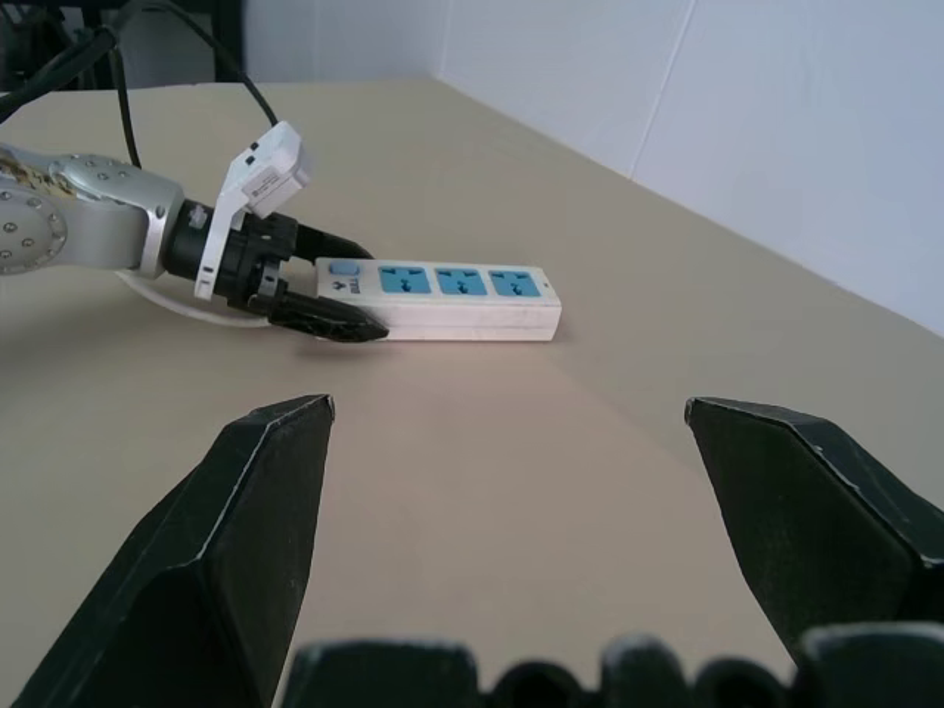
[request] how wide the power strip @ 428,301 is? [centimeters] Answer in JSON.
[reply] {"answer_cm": 5.8}
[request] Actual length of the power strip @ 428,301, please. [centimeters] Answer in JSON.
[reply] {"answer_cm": 16.3}
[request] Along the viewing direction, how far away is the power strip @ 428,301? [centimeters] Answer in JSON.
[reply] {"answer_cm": 40.1}
